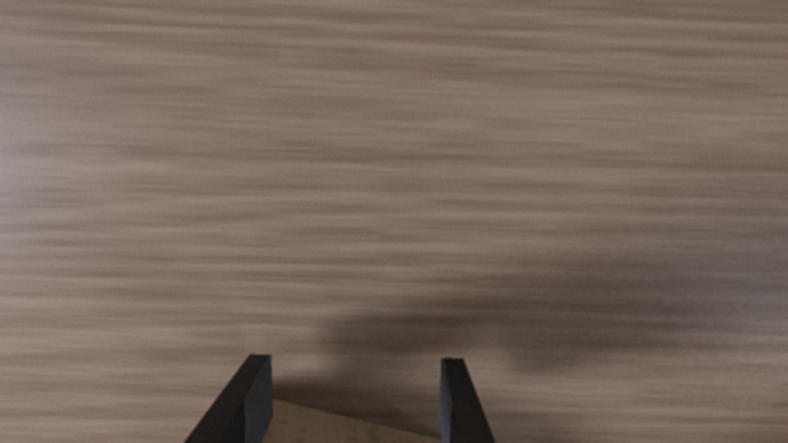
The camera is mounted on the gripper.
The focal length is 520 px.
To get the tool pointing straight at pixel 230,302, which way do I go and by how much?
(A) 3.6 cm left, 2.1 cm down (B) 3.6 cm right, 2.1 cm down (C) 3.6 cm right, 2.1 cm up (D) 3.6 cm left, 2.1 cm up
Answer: D
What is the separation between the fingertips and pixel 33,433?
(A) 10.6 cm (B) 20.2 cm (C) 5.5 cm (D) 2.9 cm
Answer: A
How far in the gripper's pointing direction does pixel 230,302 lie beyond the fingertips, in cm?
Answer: 0.9 cm
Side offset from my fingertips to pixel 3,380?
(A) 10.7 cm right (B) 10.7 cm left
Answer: B
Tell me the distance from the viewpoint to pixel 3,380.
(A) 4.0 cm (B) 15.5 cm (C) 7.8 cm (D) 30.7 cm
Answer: B
